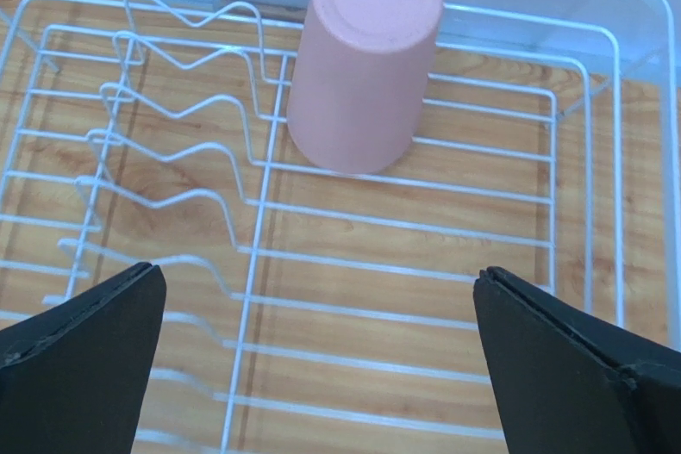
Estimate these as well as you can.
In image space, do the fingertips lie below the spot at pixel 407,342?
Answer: no
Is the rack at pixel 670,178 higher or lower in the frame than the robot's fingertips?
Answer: higher
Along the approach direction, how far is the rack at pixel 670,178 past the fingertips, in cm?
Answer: 10.6 centimeters
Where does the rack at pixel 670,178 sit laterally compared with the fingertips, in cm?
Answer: right 17.4 centimeters
